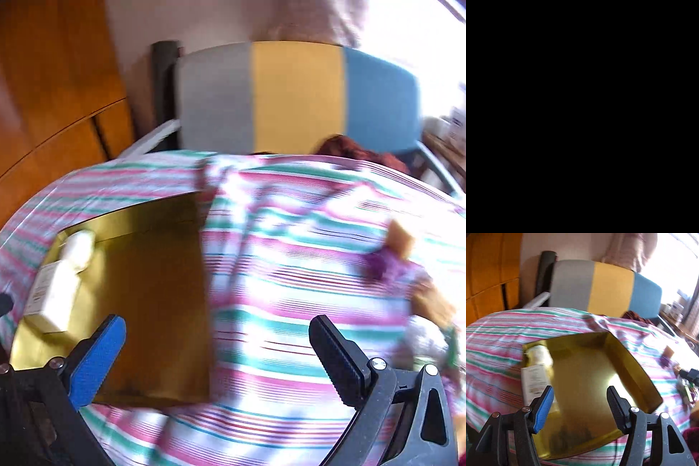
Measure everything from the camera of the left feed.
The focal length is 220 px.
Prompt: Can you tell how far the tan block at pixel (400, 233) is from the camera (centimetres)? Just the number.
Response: 23.9

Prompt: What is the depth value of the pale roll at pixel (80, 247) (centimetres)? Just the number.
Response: 29.3

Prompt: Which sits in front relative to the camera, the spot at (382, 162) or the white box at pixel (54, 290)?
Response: white box at pixel (54, 290)

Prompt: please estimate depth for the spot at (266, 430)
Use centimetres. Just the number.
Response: 13.6

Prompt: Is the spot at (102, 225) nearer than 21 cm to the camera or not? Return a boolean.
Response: False

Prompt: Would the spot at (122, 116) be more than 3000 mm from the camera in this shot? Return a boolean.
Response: False

